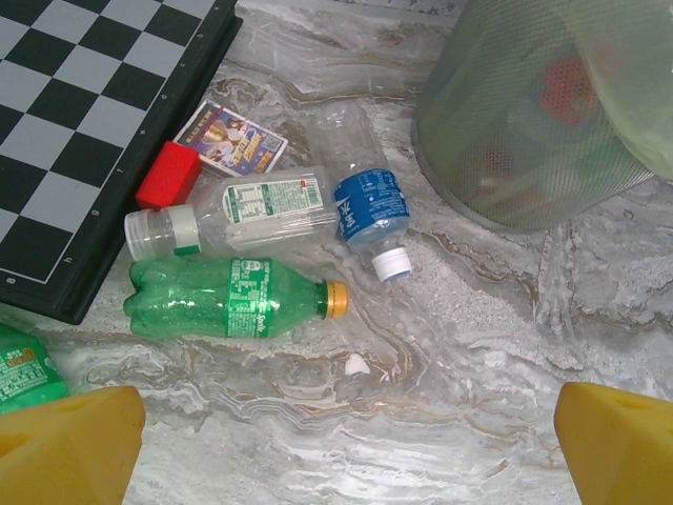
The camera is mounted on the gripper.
If I exchange the positions of the green bottle located at (x=231, y=300) and the blue-label bottle located at (x=364, y=184), which way does the green bottle located at (x=231, y=300) travel in this photo, left or right? Answer: right
If a right-to-left scan line sweeps across the photo, does it pass the gripper before or after the little card located at (x=231, y=140)? Answer: before
Looking from the camera, where would a wedge on the blue-label bottle located at (x=364, y=184) stop it from drifting sideways into the little card located at (x=231, y=140), right or left? Answer: left
Which would a lidar pulse from the camera bounce back from sooner: the little card located at (x=231, y=140) or the edge bottle located at (x=22, y=372)? Answer: the edge bottle
If the camera fired its flash, would the little card located at (x=231, y=140) catch less of that light than the edge bottle located at (x=22, y=372)? Answer: yes
